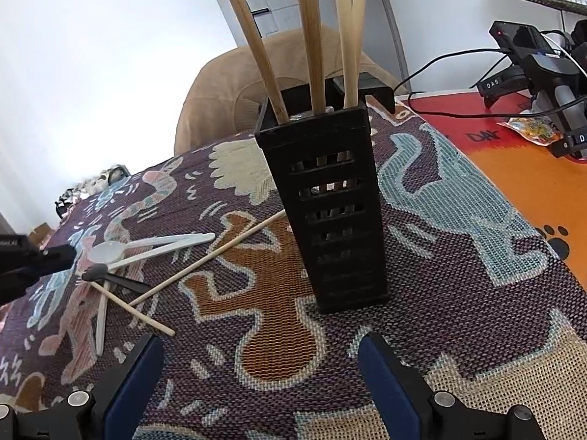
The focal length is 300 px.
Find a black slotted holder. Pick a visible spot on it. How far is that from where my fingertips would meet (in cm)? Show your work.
Where the fingertips would meet: pixel (261, 341), depth ~ 12.9 cm
Black slotted holder: pixel (321, 160), depth ~ 12.2 cm
Forward = object depth - fingertip depth = 12.2 - 12.9 = -0.7 cm
Right of the fingertips ~ 2.5 cm
Down from the fingertips ~ -7.8 cm
Straight-line distance = sqrt(forward**2 + right**2 + down**2) = sqrt((-0.7)**2 + 2.5**2 + (-7.8)**2) = 8.2 cm
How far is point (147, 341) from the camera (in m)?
0.102
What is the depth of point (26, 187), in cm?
196.6
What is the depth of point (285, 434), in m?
0.139
